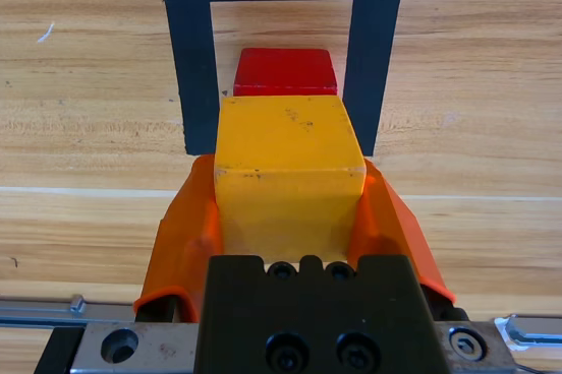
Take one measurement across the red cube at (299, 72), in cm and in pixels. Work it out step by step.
Actual size ≈ 3.9 cm
Endpoints: (237, 72), (333, 72)
Apparent size = 333 - 237 = 96 px
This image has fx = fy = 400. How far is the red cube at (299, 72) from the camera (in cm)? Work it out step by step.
Distance = focal length × actual size / apparent size = 400 × 3.9 / 96 = 16.2 cm
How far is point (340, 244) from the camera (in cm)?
13.5
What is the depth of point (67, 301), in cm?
30.8
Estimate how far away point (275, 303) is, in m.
0.075
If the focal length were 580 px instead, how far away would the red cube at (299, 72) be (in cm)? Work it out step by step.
Distance = focal length × actual size / apparent size = 580 × 3.9 / 96 = 23.6 cm
